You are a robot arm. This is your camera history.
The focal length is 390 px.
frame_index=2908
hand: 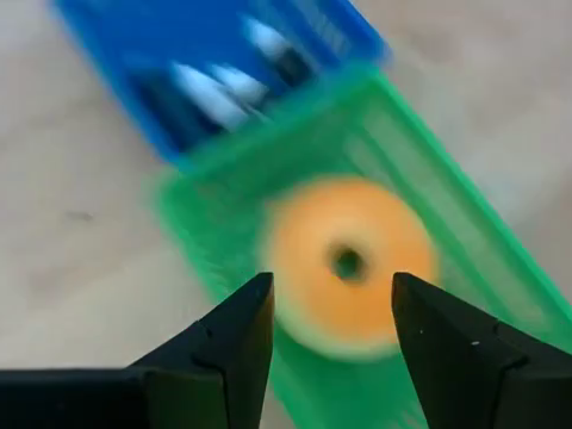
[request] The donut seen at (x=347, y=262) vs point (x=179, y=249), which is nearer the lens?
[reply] the donut seen at (x=347, y=262)
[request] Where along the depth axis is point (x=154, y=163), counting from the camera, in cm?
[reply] 20.7 centimetres
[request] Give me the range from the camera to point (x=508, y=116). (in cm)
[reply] 24.4 centimetres
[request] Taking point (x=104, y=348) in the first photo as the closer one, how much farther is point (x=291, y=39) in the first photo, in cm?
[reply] 3.8 centimetres
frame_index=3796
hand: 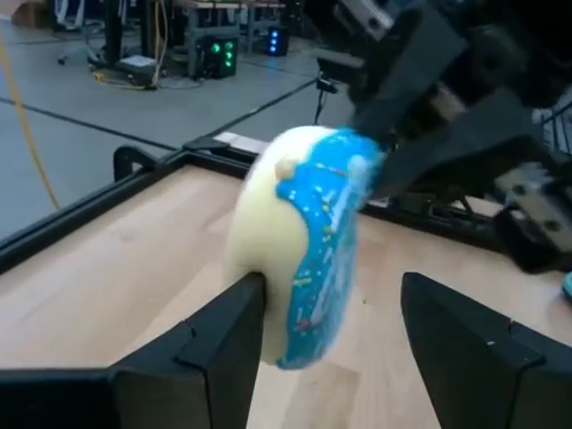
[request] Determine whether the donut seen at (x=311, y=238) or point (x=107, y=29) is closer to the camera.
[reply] the donut seen at (x=311, y=238)
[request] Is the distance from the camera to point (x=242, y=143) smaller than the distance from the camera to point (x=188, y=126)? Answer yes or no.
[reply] yes
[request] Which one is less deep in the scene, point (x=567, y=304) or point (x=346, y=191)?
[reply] point (x=346, y=191)
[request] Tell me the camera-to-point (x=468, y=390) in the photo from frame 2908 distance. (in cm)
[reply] 6.7 centimetres
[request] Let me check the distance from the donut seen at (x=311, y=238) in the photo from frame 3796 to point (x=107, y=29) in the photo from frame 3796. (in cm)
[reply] 461.6 centimetres
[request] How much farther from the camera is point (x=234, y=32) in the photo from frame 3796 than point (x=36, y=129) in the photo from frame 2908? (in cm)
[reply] 446.2 centimetres
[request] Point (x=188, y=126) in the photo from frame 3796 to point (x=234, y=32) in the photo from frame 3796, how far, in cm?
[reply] 211.6 centimetres
